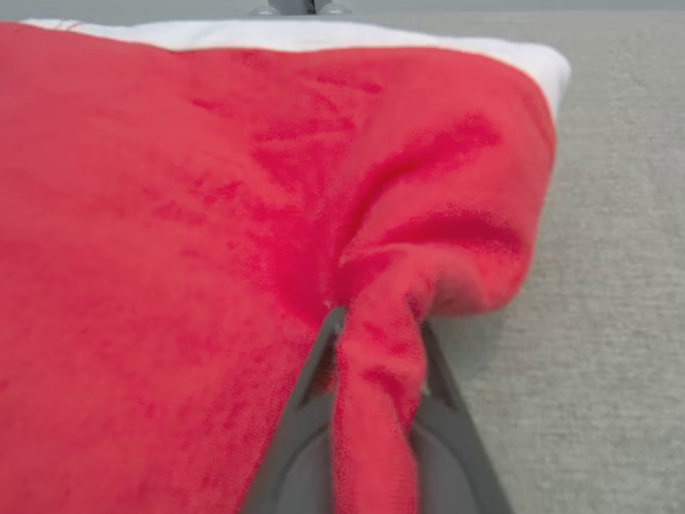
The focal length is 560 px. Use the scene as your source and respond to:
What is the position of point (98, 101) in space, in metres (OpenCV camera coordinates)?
(-0.059, -0.038, 0.144)

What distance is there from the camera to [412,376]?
82mm

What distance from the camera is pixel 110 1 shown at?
57.9 centimetres

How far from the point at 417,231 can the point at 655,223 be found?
8.7 cm

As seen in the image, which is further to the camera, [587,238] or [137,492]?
[587,238]

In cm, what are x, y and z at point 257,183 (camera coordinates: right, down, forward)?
(-2.0, -1.7, 13.4)

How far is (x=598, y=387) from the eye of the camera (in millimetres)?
118

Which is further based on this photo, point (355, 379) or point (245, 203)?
point (245, 203)

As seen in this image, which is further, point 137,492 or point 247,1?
point 247,1

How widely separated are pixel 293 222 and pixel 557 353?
0.068 m

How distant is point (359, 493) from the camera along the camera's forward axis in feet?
0.228

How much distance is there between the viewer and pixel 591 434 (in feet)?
0.364

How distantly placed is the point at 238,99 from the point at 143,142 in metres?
0.025

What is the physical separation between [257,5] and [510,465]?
54.5 cm

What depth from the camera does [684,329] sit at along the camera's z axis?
0.126 meters

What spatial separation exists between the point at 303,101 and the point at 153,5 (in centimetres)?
51.4

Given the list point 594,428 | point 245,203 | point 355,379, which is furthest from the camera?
point 245,203

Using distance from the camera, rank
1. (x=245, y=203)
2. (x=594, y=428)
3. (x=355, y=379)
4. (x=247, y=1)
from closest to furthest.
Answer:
(x=355, y=379), (x=594, y=428), (x=245, y=203), (x=247, y=1)

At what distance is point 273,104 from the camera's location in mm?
141

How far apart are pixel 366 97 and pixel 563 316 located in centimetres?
7.0

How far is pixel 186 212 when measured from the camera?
13.0cm

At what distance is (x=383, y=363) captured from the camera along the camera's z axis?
8.2 cm

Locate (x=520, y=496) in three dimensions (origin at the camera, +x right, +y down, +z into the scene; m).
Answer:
(0.035, 0.047, 0.104)
